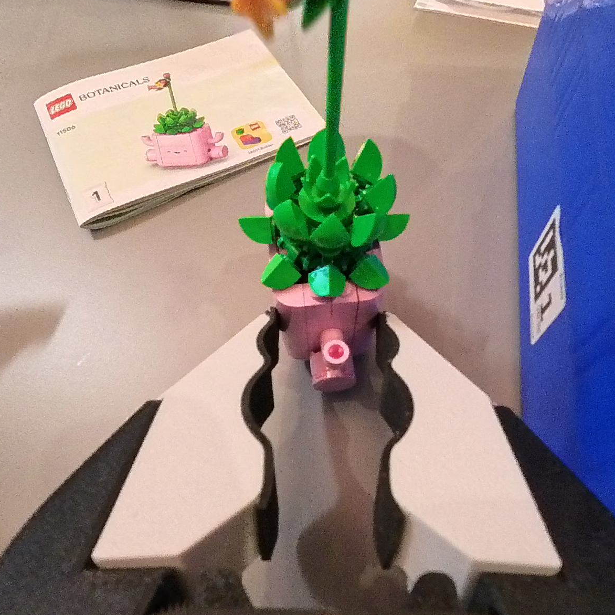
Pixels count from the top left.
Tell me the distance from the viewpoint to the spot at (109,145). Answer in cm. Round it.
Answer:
24 cm.
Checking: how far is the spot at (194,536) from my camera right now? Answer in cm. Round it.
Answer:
The camera is 6 cm from the spot at (194,536).
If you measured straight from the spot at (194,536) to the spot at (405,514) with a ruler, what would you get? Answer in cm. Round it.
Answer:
Looks like 3 cm.
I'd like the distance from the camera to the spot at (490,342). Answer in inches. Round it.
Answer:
Estimated at 7 in.
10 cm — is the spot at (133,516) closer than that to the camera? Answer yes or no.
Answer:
yes
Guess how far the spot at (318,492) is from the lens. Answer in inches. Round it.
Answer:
Estimated at 6 in.
